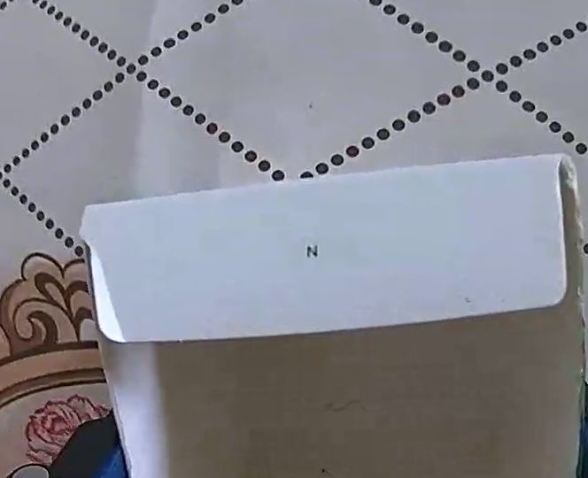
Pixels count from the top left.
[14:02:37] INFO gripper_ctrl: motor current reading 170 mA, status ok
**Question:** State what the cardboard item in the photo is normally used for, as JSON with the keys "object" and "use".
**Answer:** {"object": "cardboard box", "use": "holding and protecting a product"}

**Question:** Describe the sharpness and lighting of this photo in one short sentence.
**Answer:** The photo is slightly soft, with fairly dim, uneven light.

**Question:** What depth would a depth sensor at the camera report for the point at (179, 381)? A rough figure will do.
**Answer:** roughly 88 mm

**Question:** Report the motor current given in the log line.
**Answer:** 170 mA

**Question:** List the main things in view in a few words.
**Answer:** Cardboard box with a white flap, patterned cloth

